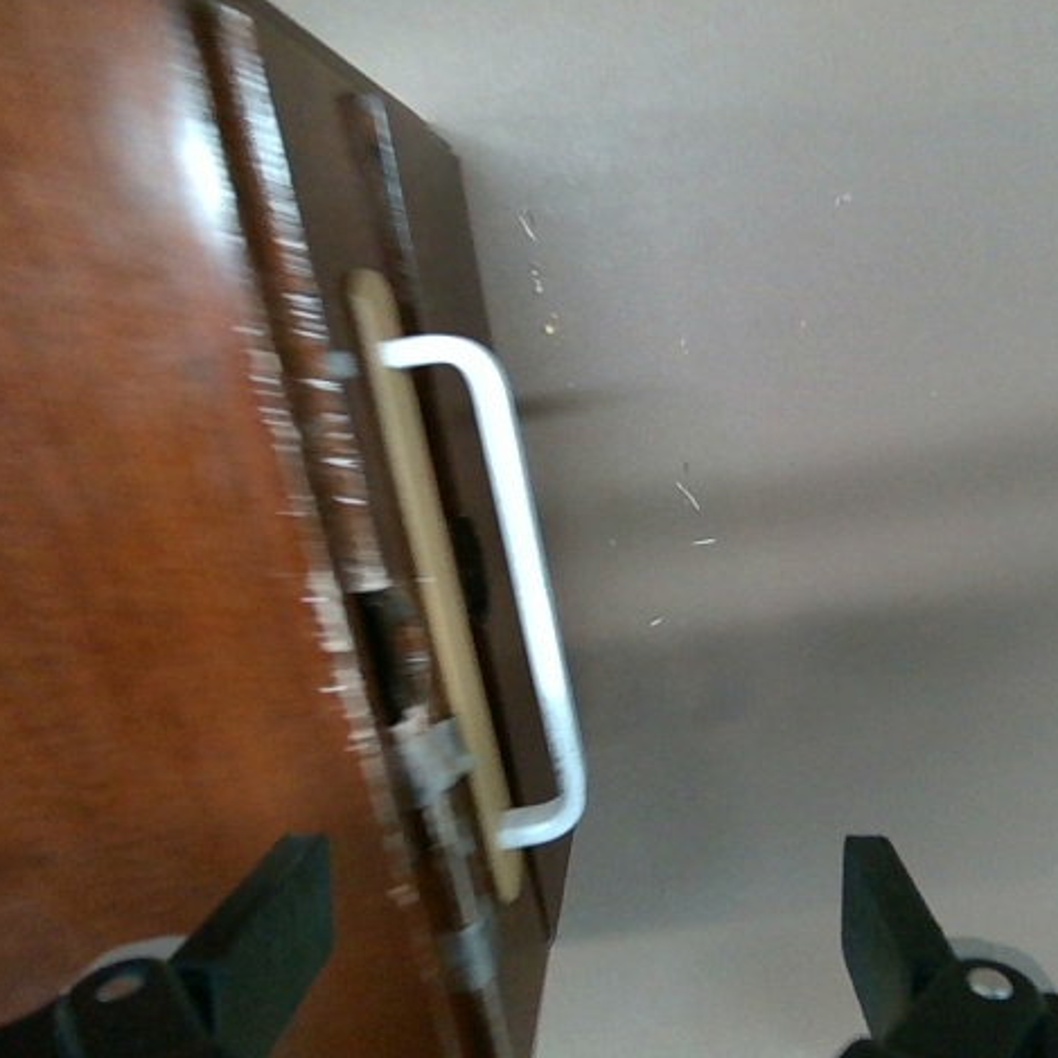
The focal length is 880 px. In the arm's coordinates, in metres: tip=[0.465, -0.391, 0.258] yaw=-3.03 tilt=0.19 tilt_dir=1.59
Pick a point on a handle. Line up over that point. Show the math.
Handle: at (529, 826)
Spot straight below the gripper: (630, 499)
Error right in the picture ≈ -0.029 m
Error up in the picture ≈ -0.063 m
Picture right, in the arm's axes = (cos(yaw), sin(yaw)) = (cos(-3.03), sin(-3.03)) = (-0.994, -0.111)
Picture up, in the arm's axes = (-sin(yaw), cos(yaw)) = (0.111, -0.994)
Move = error right * picture right + error up * picture up = -0.029 * (-0.994, -0.111) + (-0.063) * (0.111, -0.994) = (0.022, 0.066) m
Goal = tip + move = (0.465, -0.391) + (0.022, 0.066) = (0.487, -0.325) m
Length of the move = sqrt(0.022^2 + 0.066^2) = 0.070 m
Already lined up (within 0.02 m)? 0.070 >= 0.02, so no
